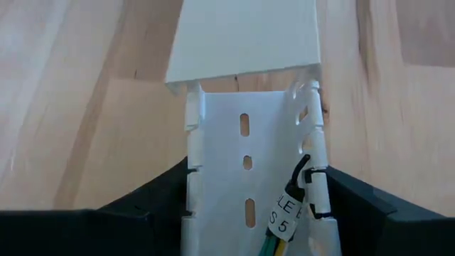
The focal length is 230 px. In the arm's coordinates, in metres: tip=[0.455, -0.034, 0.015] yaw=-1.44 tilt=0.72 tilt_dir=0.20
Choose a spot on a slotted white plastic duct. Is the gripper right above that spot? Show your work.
Slotted white plastic duct: at (244, 163)
Where the gripper would land: (250, 170)
Error right in the picture ≈ -0.003 m
Error up in the picture ≈ 0.001 m
Picture right, in the arm's axes = (cos(yaw), sin(yaw)) = (cos(-1.44), sin(-1.44)) = (0.130, -0.991)
Picture up, in the arm's axes = (-sin(yaw), cos(yaw)) = (0.991, 0.130)
Move = error right * picture right + error up * picture up = -0.003 * (0.130, -0.991) + 0.001 * (0.991, 0.130) = (0.001, 0.003) m
Target = tip + move = (0.455, -0.034) + (0.001, 0.003) = (0.456, -0.031) m
Length of the move = sqrt(0.001^2 + 0.003^2) = 0.003 m
Lined up (within 0.02 m)? 0.003 < 0.02, so yes
